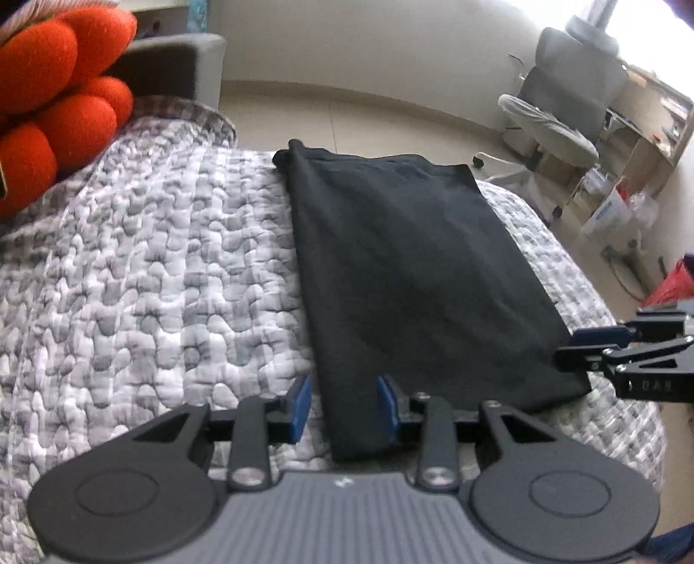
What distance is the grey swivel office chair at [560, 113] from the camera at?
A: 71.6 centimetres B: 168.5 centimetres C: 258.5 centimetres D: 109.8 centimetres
D
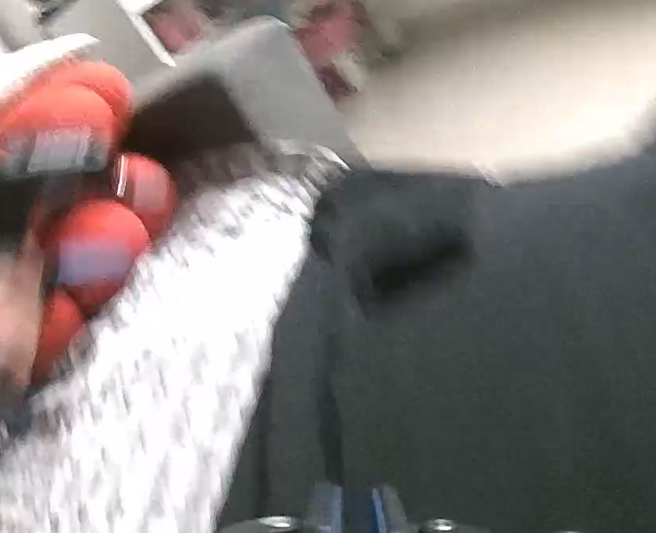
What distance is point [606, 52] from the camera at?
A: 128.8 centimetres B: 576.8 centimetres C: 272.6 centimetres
A
